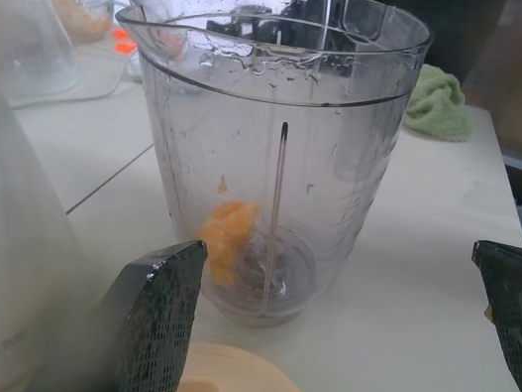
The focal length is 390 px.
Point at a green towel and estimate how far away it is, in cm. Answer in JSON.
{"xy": [434, 112], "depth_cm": 49.5}
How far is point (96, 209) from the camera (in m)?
0.306
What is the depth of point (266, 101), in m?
0.133
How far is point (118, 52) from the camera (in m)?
0.591
